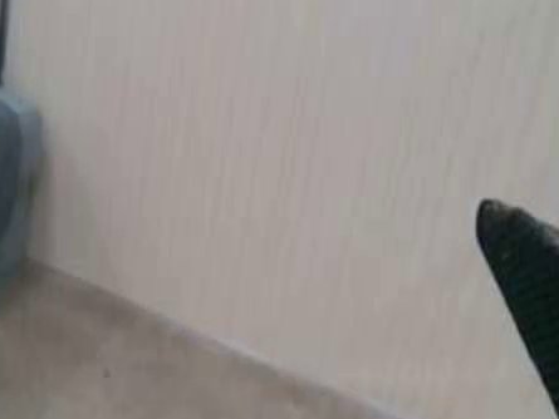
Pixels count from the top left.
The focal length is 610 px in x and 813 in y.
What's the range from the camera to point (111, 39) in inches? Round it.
46
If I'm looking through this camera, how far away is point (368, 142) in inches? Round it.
44
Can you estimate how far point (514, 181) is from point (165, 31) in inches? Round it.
25
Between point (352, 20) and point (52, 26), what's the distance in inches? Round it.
23
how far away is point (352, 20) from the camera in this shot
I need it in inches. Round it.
43
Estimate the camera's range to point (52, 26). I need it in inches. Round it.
46
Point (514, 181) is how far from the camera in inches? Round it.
43
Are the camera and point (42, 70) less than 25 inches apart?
No
